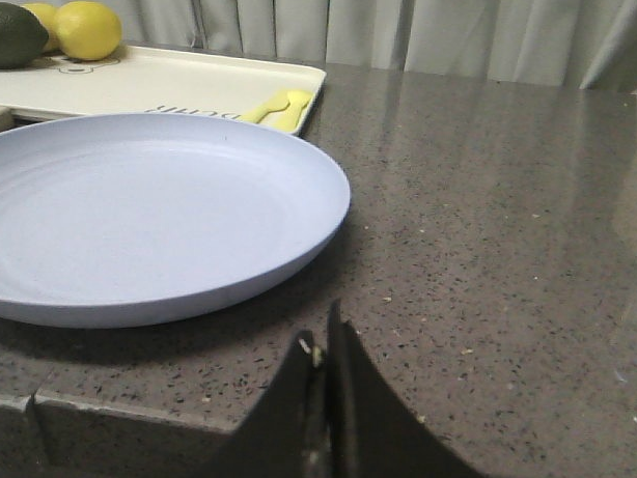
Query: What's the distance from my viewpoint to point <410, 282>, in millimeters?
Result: 267 mm
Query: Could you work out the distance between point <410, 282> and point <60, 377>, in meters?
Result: 0.164 m
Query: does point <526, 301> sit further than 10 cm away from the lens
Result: yes
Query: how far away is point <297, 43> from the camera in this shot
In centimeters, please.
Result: 71.8 cm
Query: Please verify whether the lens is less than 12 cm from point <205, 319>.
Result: no
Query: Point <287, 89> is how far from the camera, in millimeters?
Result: 543 mm
